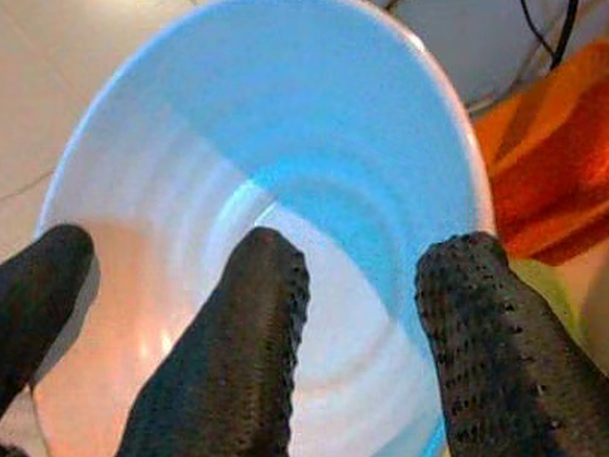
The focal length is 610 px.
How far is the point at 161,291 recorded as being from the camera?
0.766ft

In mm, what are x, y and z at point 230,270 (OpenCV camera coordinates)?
(-11, 6, 91)

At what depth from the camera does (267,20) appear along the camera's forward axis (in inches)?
7.20

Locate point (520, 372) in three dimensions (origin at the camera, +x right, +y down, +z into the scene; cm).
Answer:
(2.4, 1.6, 6.6)

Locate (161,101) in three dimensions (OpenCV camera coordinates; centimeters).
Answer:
(-5.1, -4.5, 21.3)

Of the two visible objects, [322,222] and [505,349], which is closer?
[505,349]

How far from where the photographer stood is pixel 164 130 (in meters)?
0.222

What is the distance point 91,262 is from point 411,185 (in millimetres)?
127

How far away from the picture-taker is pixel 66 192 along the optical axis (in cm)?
22.4

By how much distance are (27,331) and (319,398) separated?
0.104 m

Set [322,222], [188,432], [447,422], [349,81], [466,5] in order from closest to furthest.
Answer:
[188,432] → [447,422] → [349,81] → [322,222] → [466,5]

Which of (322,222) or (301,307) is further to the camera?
(322,222)

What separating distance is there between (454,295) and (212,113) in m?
0.147

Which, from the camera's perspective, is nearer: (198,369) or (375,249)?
(198,369)

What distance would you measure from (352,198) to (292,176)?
28 millimetres

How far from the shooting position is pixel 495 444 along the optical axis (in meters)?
0.069

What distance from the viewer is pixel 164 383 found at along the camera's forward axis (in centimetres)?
6.7

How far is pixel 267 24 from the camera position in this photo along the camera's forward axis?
0.184 metres

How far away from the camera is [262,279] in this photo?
8.7 cm

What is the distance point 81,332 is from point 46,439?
3.8 cm

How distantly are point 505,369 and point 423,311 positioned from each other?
33 mm

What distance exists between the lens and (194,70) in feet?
0.668

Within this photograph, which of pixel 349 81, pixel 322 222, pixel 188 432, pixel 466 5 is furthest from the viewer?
pixel 466 5
